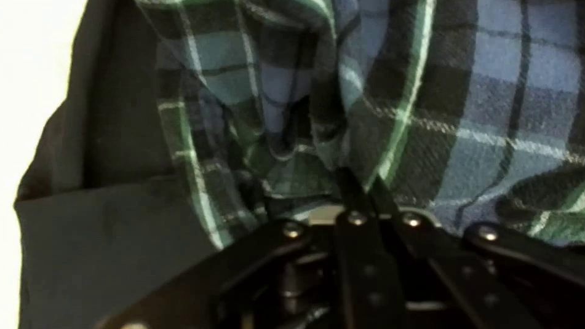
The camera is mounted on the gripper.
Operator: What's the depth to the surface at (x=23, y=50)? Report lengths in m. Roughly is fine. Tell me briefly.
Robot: 0.27 metres.
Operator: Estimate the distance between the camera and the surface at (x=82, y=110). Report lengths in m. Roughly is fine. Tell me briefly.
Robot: I'd estimate 0.26 metres.
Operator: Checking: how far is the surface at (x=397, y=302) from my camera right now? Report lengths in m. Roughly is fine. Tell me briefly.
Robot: Maybe 0.09 metres.
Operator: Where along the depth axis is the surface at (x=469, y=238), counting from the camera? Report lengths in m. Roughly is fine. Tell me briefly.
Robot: Maybe 0.12 metres.
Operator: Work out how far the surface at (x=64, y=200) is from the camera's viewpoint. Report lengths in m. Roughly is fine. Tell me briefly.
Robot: I'd say 0.26 metres.
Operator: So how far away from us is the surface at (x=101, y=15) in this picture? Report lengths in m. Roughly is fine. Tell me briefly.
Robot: Maybe 0.25 metres.
